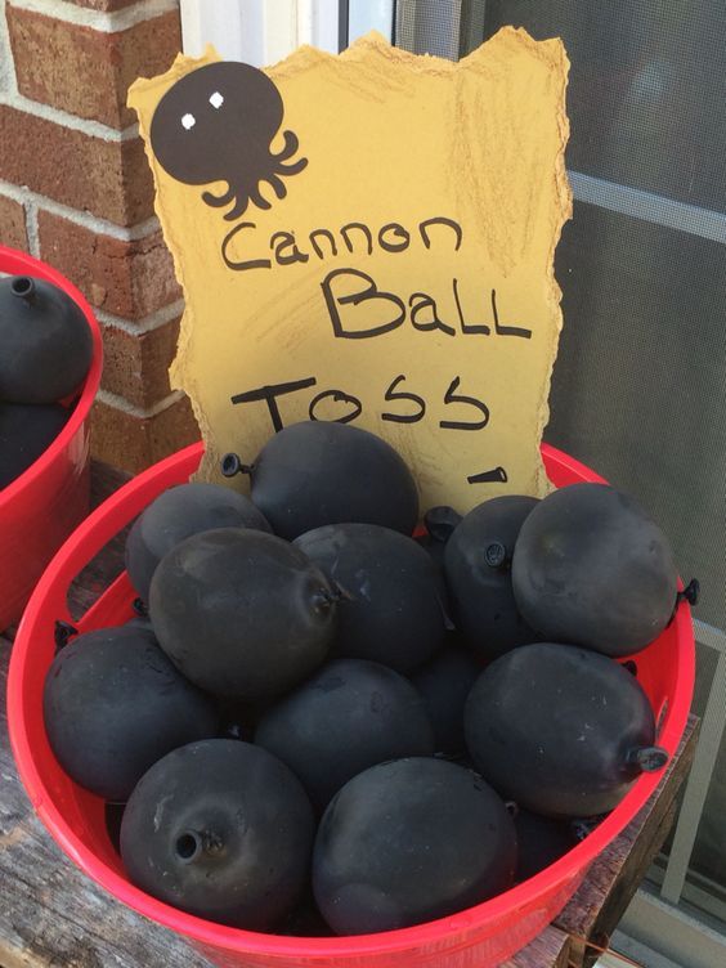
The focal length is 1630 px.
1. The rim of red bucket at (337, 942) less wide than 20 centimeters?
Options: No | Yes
No
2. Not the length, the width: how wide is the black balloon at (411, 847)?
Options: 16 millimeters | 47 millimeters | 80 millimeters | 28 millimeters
80 millimeters
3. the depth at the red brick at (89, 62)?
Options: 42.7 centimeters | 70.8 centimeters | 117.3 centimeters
117.3 centimeters
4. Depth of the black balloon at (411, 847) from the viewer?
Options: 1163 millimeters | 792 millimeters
792 millimeters
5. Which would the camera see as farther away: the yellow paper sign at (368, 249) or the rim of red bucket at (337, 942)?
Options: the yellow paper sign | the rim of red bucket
the yellow paper sign
